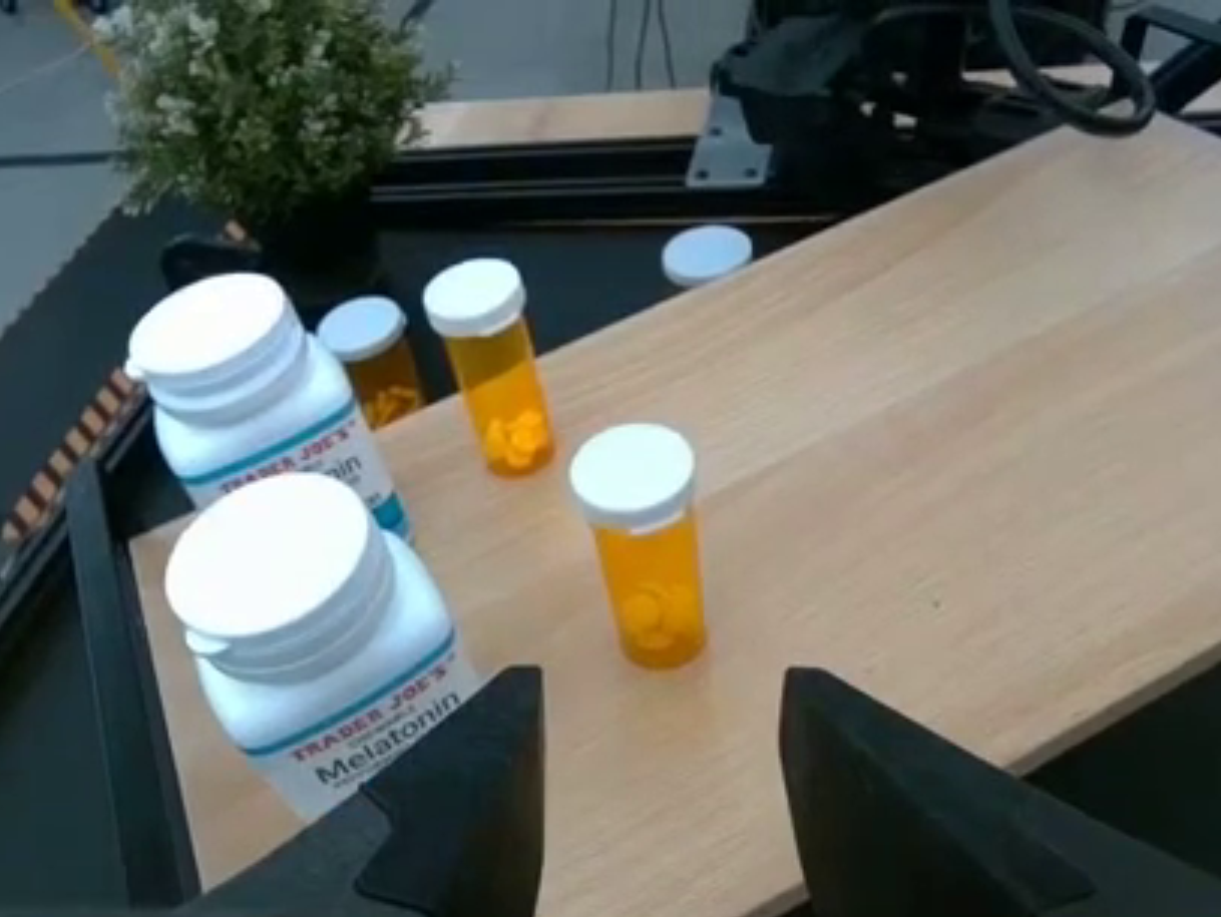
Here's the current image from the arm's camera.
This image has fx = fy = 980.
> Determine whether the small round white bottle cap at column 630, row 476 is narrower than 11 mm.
no
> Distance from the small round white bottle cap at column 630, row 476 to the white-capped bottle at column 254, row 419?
About 94 mm.
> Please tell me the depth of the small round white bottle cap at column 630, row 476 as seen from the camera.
204 mm, roughly.
